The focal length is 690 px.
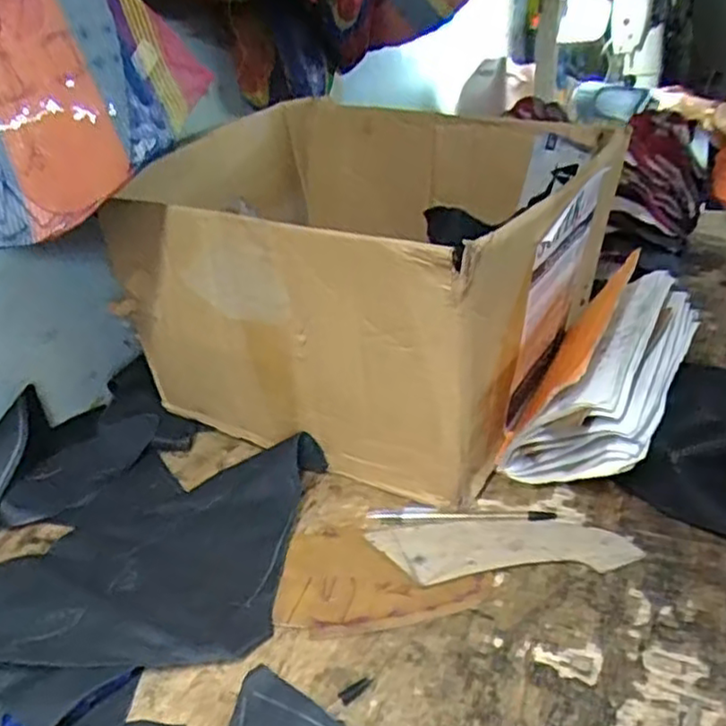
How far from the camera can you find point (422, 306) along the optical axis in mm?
466

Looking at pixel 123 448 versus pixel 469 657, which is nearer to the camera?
pixel 469 657

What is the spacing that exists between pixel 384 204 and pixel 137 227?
0.317 m

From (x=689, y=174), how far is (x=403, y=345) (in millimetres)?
702

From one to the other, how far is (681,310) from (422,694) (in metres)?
0.395

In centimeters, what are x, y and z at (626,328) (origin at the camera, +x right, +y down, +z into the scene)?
(21.4, -2.8, 56.0)

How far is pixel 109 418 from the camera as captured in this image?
68.6 cm

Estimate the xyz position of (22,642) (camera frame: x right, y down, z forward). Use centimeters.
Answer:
(-21.9, 18.0, 43.7)

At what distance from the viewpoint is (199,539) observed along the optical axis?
21.39 inches

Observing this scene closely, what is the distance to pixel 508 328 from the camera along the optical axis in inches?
21.12

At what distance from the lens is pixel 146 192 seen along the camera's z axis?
75.1 centimetres

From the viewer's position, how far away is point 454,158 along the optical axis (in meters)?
0.725

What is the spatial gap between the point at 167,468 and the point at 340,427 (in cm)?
18.8

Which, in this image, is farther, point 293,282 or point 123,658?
point 293,282

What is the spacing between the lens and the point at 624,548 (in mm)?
512

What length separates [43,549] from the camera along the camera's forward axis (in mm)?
560

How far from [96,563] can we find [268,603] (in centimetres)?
14.5

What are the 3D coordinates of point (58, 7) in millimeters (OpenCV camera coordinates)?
(-189, -221, 426)

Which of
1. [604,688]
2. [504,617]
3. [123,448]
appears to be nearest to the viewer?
[604,688]

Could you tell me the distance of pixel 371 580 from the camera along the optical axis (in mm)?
501

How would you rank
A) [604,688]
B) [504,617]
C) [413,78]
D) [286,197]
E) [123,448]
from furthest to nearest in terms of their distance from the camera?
1. [413,78]
2. [286,197]
3. [123,448]
4. [504,617]
5. [604,688]

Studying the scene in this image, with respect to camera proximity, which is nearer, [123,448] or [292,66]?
[123,448]

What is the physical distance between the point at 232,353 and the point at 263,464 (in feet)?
0.332
